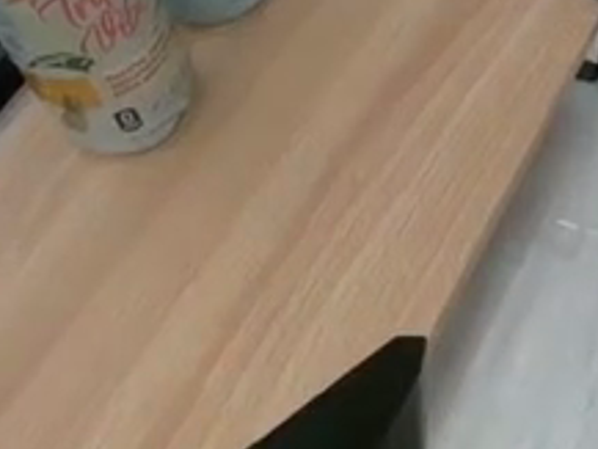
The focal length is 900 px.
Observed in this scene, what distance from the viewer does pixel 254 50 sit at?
0.388 metres

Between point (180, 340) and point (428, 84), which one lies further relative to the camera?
point (428, 84)

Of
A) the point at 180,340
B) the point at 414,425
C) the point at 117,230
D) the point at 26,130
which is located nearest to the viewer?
the point at 414,425

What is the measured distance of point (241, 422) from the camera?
300 millimetres

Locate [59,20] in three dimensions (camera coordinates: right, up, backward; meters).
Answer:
(-0.074, 0.065, -0.303)

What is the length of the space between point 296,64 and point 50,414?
165 millimetres

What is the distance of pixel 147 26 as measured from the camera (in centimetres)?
32.5

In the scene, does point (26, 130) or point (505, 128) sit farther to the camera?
point (26, 130)

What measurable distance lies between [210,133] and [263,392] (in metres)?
0.114

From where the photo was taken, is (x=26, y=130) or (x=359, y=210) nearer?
(x=359, y=210)

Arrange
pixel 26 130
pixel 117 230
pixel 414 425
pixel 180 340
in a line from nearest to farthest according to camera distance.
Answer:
pixel 414 425 → pixel 180 340 → pixel 117 230 → pixel 26 130

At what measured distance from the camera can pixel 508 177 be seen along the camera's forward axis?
0.330 metres

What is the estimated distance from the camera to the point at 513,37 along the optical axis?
1.205 feet

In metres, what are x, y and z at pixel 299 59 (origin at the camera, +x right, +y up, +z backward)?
(0.001, 0.069, -0.381)

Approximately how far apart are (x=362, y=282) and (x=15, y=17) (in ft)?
0.463

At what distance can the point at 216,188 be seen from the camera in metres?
0.352

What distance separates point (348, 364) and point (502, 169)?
0.096m

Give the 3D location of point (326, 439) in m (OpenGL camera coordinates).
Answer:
(0.003, -0.018, -0.077)

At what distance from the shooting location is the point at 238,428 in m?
0.299

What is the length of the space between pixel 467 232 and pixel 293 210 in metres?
0.066

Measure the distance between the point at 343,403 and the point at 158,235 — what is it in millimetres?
266

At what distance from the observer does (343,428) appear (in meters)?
0.079

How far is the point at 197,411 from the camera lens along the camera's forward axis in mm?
304
